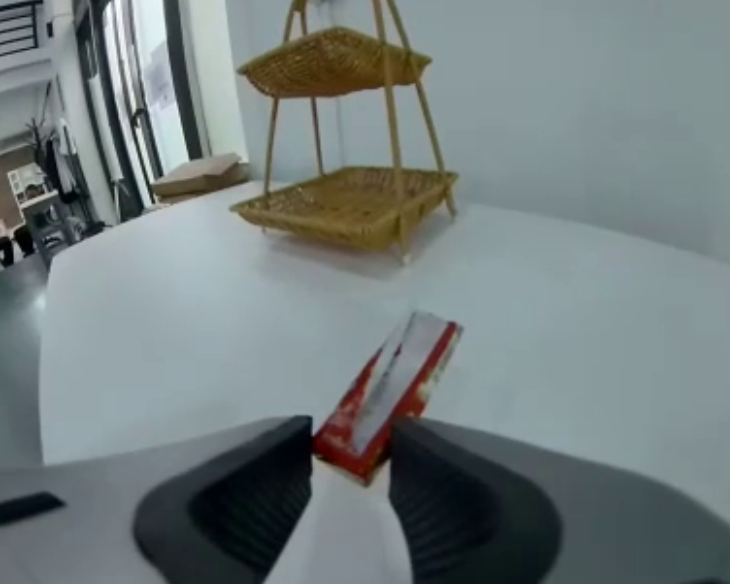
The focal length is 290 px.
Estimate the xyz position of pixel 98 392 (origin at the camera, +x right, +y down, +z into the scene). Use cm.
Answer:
(-20.6, 8.2, 17.4)

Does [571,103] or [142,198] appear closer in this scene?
[571,103]

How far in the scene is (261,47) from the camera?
25.93 inches

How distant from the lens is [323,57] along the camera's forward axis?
22.4 centimetres

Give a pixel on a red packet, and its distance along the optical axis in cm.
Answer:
(391,387), 11.1 cm

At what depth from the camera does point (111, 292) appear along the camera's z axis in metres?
0.306

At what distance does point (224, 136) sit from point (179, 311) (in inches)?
63.99

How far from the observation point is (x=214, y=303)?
0.273m

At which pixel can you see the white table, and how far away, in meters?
[624,330], 0.200 meters

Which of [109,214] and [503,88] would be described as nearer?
[503,88]

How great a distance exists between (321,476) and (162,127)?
8.301ft

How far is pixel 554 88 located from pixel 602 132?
122 mm

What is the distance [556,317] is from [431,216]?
260 mm

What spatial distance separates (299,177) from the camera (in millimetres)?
829

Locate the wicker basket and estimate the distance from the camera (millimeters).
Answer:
(346, 210), 399 millimeters

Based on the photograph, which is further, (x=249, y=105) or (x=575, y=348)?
(x=249, y=105)

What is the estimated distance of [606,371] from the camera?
17.2cm

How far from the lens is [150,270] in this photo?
352mm

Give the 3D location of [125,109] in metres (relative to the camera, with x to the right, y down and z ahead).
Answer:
(-2.167, -1.622, 1.889)

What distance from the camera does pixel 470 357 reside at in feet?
0.653
